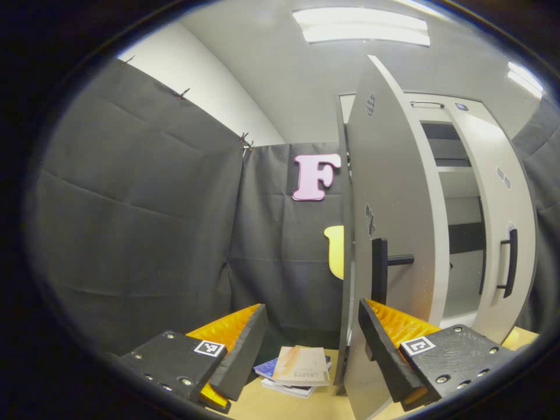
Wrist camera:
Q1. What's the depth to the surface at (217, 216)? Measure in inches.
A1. 36.1 in

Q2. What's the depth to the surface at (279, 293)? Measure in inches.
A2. 31.3 in

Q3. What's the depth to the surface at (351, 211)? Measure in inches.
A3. 14.2 in

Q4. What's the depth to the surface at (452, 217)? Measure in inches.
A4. 17.5 in

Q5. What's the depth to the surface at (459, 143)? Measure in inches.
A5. 14.6 in

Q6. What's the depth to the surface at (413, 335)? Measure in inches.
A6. 2.3 in

